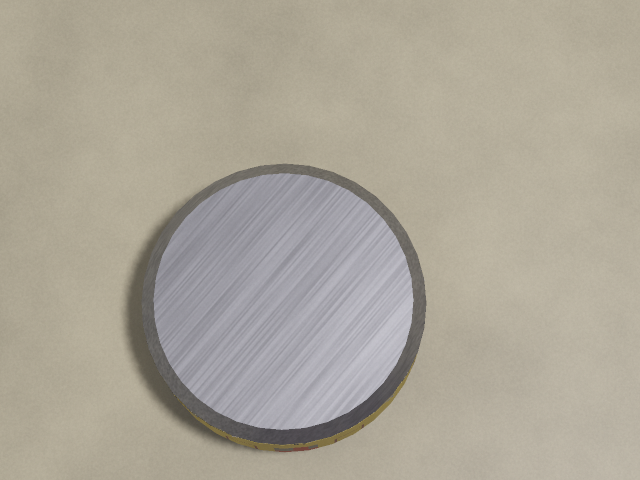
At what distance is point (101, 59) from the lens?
572mm

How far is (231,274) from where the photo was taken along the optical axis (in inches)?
20.54

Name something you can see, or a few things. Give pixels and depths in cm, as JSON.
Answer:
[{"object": "can", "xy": [284, 307], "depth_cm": 52.0}]

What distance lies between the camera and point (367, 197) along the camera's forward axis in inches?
20.78

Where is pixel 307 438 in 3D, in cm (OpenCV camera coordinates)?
(-0.4, 5.8, 51.5)

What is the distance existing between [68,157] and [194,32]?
0.190 feet

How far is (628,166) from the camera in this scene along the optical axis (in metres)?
0.563

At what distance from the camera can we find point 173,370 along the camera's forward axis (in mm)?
516

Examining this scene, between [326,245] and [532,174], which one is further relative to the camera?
[532,174]

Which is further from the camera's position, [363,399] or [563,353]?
[563,353]

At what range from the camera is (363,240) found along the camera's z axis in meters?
0.523

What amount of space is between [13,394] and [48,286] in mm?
36

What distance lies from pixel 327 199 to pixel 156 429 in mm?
92

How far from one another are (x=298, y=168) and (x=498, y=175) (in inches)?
2.81

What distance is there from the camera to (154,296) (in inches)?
20.50

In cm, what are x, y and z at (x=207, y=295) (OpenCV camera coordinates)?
(-3.3, 1.6, 52.1)

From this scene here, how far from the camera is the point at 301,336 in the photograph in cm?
51.8

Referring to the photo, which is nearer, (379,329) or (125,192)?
(379,329)
